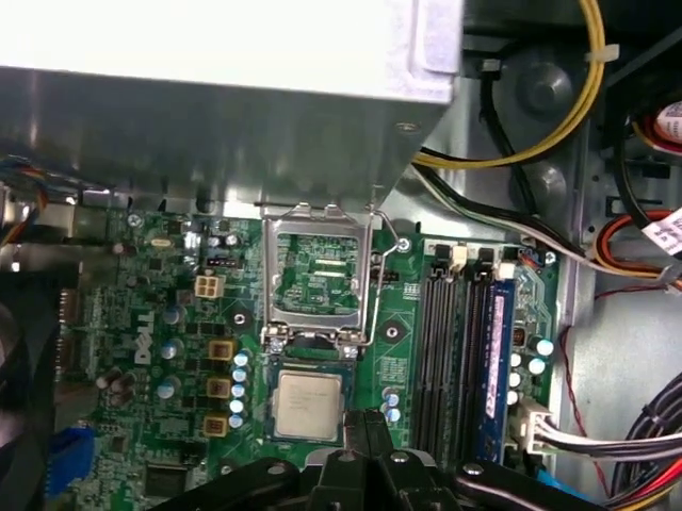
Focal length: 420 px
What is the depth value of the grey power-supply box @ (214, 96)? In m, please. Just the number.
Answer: 0.07
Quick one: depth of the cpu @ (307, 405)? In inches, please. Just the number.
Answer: 8
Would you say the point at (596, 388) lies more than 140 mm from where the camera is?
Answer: yes
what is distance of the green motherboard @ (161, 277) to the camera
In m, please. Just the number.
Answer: 0.21
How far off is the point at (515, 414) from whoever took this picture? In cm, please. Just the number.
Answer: 20
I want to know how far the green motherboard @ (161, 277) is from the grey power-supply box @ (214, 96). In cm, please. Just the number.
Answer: 16
